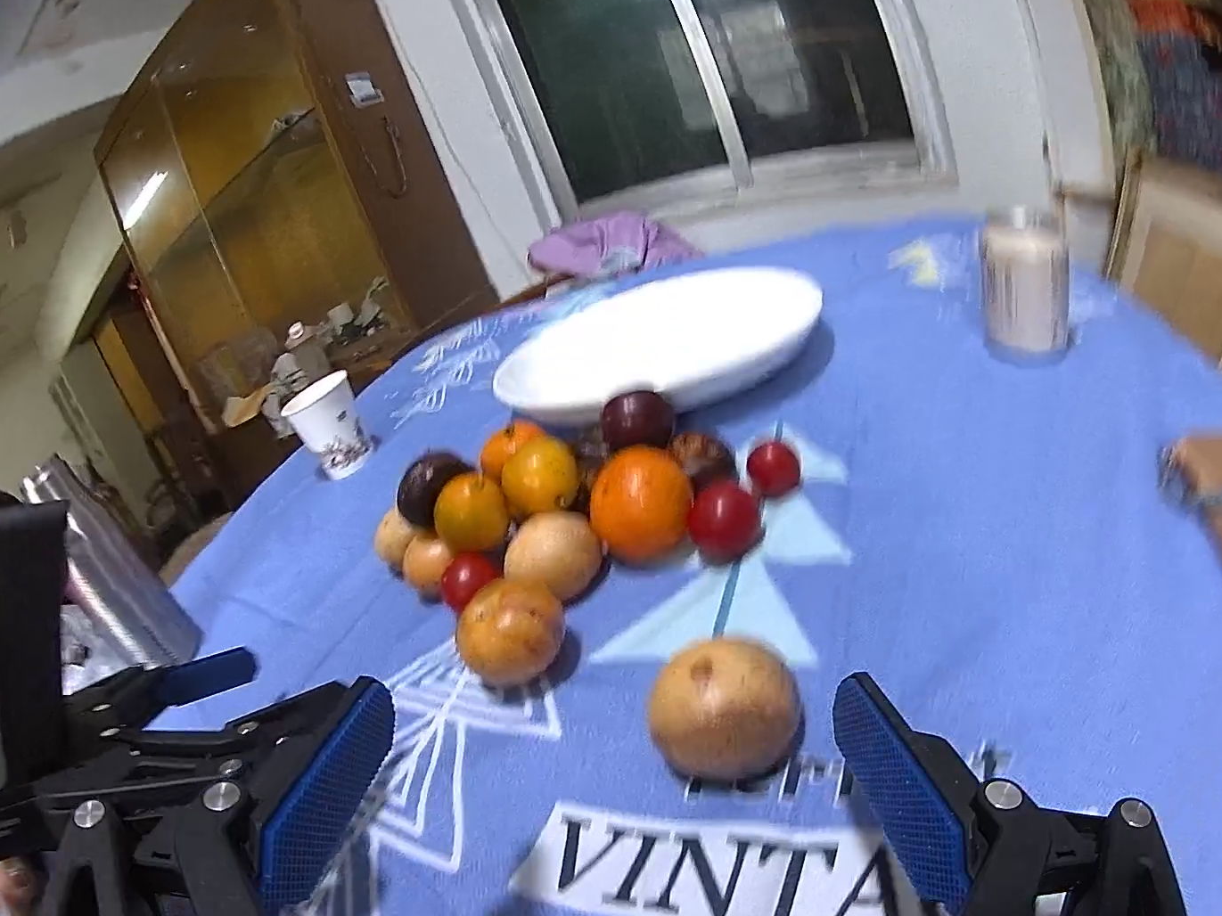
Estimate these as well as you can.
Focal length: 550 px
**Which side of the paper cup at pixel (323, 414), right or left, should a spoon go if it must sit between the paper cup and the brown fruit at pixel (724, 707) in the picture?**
right

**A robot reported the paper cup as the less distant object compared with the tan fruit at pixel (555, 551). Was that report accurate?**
no

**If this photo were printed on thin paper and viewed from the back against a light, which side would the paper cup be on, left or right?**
right

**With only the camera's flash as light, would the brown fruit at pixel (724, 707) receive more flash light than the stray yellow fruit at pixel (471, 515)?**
yes

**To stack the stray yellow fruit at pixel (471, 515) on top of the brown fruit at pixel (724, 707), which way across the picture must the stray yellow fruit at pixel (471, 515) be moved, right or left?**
right

